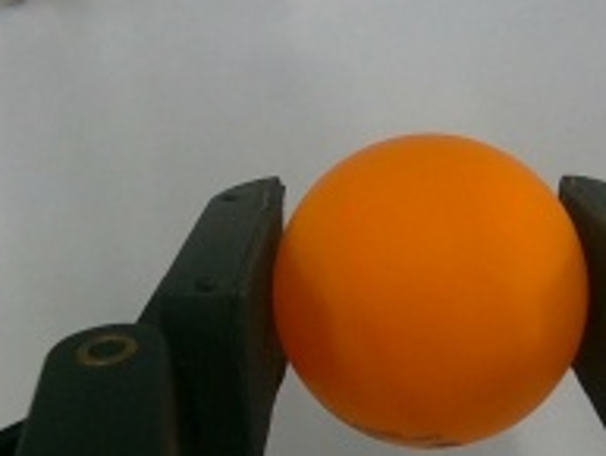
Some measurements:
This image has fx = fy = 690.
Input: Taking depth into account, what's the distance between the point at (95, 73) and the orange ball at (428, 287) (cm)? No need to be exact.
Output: Looks like 14 centimeters.
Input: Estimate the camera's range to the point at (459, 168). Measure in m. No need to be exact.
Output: Close to 0.09 meters.
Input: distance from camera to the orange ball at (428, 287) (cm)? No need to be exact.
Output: 8 centimeters from the camera.
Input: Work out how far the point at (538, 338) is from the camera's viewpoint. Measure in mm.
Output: Depth: 82 millimeters.
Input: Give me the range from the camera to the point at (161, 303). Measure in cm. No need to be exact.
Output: Roughly 8 centimeters from the viewpoint.
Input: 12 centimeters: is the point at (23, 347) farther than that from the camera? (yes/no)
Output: yes
